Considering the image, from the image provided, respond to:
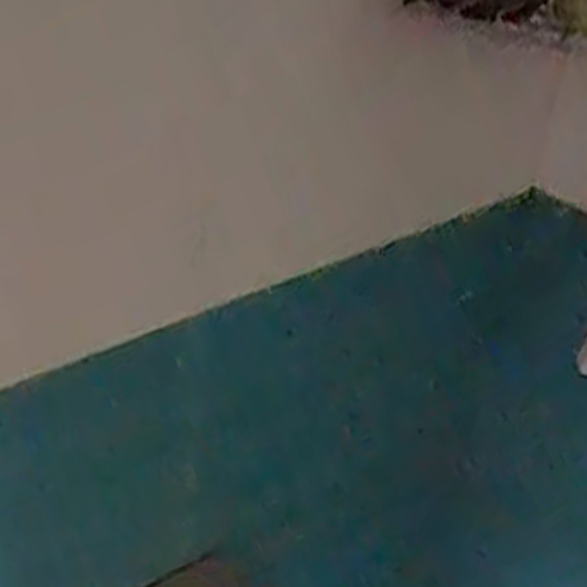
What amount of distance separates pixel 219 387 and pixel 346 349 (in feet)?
0.36

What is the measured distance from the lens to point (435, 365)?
0.94 meters

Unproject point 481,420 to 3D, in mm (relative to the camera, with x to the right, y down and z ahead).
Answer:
(154, 104, 951)

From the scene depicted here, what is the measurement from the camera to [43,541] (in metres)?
0.72

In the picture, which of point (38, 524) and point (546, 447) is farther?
point (546, 447)

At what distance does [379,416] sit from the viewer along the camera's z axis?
94.3 cm

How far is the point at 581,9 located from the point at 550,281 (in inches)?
11.10

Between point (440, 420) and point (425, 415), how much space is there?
0.01 meters

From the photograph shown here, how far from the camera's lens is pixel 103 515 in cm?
75.1

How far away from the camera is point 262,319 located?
2.781ft

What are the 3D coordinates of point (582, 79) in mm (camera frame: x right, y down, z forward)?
(185, -136, 772)

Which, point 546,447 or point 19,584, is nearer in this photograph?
point 19,584

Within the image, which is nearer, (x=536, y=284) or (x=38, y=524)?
(x=38, y=524)

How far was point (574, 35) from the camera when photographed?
67.6 centimetres

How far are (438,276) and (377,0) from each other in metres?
0.22

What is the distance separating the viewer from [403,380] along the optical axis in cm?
94.0

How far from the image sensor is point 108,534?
76.4 cm

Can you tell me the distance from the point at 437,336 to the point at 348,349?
0.07m

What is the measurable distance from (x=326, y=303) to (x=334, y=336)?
3.3 centimetres

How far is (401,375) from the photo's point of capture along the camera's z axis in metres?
0.94

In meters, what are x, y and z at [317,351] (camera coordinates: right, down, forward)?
(0.018, 0.046, 0.902)
